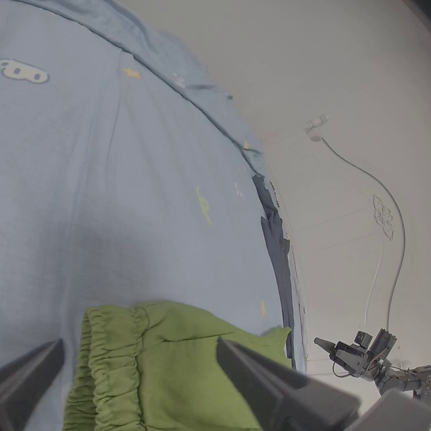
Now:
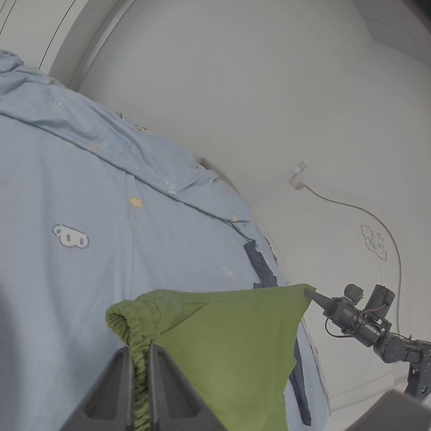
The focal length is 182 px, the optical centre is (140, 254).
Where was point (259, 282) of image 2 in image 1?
[266, 218]
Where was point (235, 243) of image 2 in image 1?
[244, 171]
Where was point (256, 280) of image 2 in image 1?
[263, 215]
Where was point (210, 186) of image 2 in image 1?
[225, 98]
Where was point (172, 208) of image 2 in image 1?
[178, 100]
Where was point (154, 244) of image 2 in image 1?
[151, 117]
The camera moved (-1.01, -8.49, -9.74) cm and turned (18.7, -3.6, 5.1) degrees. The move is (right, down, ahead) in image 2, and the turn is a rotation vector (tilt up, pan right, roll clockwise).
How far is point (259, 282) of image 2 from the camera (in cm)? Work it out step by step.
Match in image 1: (266, 218)
Lens distortion: too large to triangulate
Estimated depth: about 58.7 cm
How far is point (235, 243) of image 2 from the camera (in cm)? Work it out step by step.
Match in image 1: (244, 171)
Lens distortion: too large to triangulate
Estimated depth: about 63.8 cm
